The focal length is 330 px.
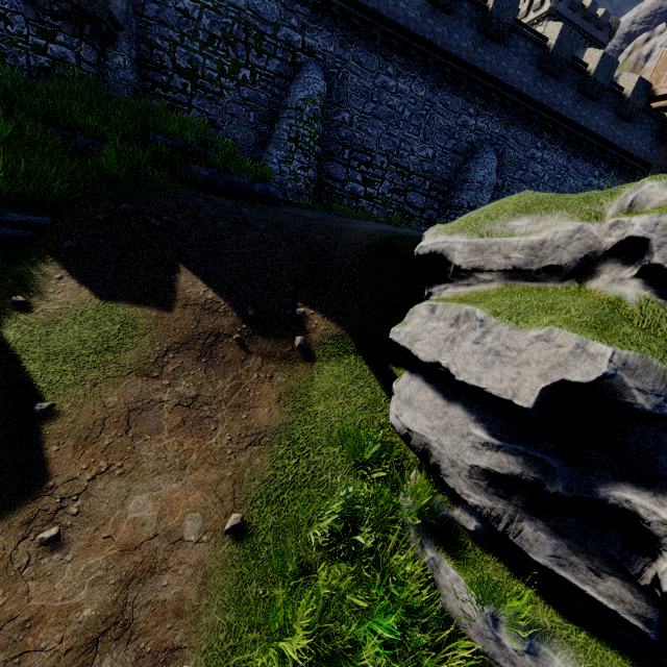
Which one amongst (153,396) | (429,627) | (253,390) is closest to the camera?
(429,627)

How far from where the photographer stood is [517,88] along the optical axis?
17562 millimetres

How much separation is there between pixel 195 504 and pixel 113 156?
9700mm

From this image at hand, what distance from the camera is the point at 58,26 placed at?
11.1 m

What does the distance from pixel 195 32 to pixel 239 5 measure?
2.18 metres

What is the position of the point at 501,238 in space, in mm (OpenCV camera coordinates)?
(2220, -1258, 4398)

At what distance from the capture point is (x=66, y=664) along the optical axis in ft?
10.2

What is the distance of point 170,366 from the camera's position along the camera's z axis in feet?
20.1

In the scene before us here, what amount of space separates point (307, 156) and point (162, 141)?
6.78 m

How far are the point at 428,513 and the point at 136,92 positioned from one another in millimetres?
18677

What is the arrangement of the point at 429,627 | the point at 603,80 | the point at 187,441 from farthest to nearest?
the point at 603,80 → the point at 187,441 → the point at 429,627

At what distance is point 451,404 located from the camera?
4480mm

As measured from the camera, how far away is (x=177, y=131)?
10758mm

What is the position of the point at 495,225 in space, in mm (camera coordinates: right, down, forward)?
(2209, -1471, 4547)

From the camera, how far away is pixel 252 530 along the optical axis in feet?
15.2

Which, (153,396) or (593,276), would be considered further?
(153,396)

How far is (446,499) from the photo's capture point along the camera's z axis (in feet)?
15.6

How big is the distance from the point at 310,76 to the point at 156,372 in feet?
50.4

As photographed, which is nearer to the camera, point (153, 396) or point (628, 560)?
point (628, 560)

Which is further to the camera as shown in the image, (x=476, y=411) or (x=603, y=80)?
(x=603, y=80)

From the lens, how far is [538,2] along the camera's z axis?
4441 cm

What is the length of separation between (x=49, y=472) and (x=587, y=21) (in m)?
69.7

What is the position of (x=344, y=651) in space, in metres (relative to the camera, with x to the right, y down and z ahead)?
(0.13, 3.83, 4.02)
